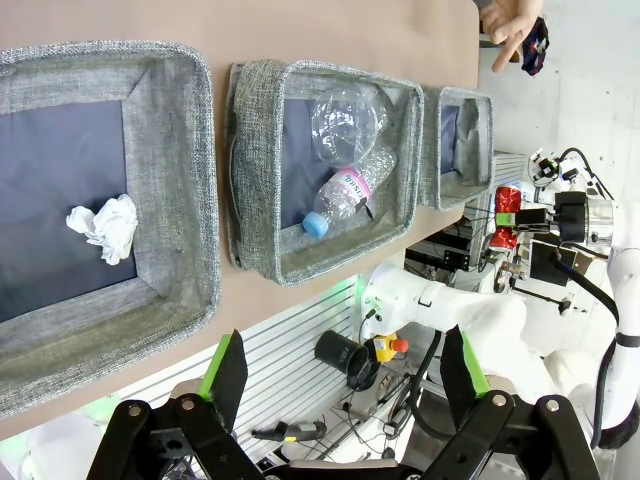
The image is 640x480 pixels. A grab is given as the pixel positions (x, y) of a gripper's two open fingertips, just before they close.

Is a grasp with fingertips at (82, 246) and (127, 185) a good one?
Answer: Yes

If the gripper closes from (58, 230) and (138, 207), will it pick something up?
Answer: Yes

